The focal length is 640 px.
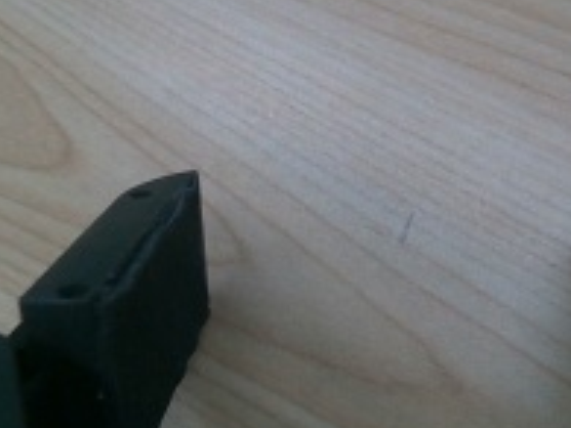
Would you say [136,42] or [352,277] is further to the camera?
[136,42]

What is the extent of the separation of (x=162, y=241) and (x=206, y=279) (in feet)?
0.11

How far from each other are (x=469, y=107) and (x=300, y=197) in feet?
0.12

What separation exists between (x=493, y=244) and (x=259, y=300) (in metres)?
0.04

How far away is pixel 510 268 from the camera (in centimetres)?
10.5

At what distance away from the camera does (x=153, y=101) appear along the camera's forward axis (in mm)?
128

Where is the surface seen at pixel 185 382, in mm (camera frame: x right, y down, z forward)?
(-15, 26, 103)

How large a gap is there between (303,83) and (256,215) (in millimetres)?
30

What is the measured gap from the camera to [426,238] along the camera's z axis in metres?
0.11

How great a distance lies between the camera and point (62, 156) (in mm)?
124

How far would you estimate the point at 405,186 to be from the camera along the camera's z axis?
0.372ft

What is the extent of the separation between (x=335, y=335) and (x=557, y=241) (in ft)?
0.14

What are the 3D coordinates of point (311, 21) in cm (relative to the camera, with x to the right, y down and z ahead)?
(0.6, -4.1, 13.3)

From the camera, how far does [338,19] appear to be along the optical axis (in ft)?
0.43

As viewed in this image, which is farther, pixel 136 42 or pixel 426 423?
pixel 136 42

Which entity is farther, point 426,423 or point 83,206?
point 83,206

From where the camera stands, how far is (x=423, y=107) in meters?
0.12

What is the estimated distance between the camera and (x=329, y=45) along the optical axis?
129 millimetres

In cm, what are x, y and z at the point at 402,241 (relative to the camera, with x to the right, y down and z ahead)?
(2.0, 0.5, 10.9)

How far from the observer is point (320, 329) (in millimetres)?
104
